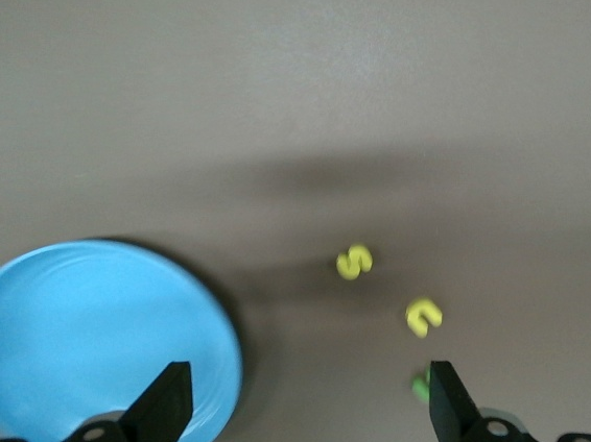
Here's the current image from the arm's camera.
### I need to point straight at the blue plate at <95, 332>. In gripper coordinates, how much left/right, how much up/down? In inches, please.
You'd move 7.0 inches left and 1.6 inches down.

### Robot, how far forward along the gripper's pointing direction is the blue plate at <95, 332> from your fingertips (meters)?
Around 0.145 meters to go.

